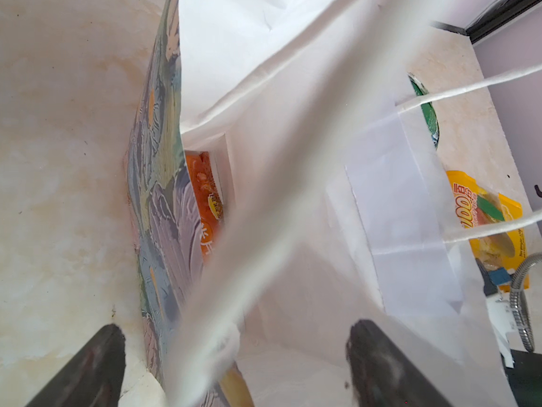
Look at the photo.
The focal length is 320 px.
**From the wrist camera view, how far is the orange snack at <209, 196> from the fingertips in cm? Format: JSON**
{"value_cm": 26}

